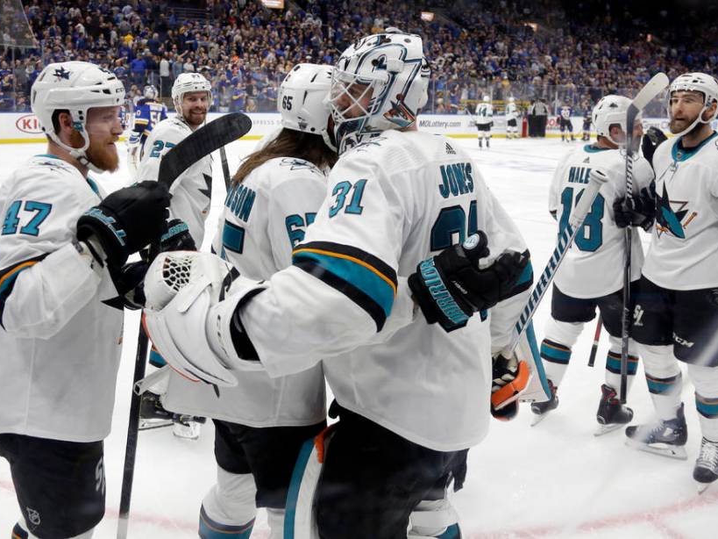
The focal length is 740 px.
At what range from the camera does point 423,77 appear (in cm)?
156

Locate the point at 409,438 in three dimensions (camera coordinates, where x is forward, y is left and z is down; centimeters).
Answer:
(143, -10, 33)

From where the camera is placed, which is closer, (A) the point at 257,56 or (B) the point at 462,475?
(B) the point at 462,475

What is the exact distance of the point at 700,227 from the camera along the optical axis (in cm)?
313

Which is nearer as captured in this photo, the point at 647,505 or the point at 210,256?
the point at 210,256

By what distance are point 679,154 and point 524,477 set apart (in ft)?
5.08

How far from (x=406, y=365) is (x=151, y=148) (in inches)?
112

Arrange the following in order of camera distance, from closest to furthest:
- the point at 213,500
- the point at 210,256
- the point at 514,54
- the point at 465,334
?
the point at 210,256 → the point at 465,334 → the point at 213,500 → the point at 514,54

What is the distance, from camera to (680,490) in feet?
9.80

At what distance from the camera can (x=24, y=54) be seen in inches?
556

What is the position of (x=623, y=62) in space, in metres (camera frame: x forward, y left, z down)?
(30.25, -10.79, -8.41)

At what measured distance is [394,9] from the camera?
27.2 metres

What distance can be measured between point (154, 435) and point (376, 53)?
2.39 meters

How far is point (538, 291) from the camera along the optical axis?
2001 mm

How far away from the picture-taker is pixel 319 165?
2.03 m

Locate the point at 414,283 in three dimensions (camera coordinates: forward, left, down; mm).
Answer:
(1240, -92, 23)

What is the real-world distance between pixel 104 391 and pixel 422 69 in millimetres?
1084

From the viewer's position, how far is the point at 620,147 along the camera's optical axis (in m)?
3.56

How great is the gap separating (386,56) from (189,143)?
509mm

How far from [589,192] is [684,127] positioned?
3.42ft

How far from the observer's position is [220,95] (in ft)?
53.3

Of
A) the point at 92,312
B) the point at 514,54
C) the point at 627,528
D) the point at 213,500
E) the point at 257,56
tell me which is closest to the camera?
the point at 92,312

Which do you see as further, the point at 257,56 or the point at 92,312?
the point at 257,56
